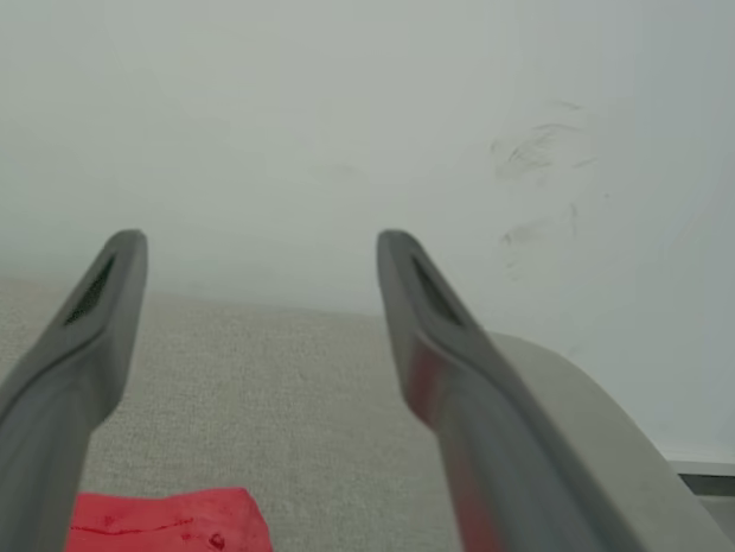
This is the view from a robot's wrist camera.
Estimate, in the real 3D scene, the distance from the spot at pixel (275, 488) to the spot at pixel (676, 315). Use a full sentence.
The vector from the spot at pixel (275, 488) to the spot at pixel (676, 315) has a length of 0.599 metres.
How far is the spot at pixel (531, 414) from me, looking through this camera? Use a full sentence.
From the lens, the spot at pixel (531, 414) is about 0.079 metres away.
I'd like the distance from the camera to the spot at pixel (724, 32). Use a full sentence.
The spot at pixel (724, 32) sits 0.599 metres from the camera.
